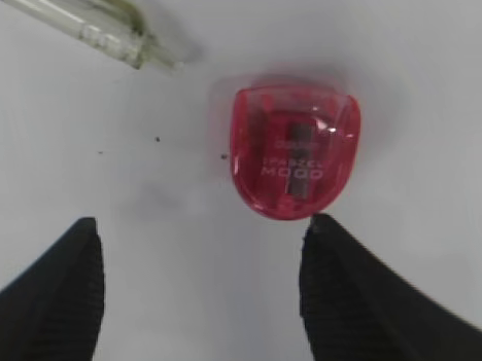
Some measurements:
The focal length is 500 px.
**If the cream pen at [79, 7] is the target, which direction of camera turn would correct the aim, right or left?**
left

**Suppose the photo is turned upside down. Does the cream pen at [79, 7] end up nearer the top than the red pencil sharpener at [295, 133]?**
no

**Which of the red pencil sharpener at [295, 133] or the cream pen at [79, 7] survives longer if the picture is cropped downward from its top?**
the red pencil sharpener

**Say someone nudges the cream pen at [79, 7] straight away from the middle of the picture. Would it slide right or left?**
left

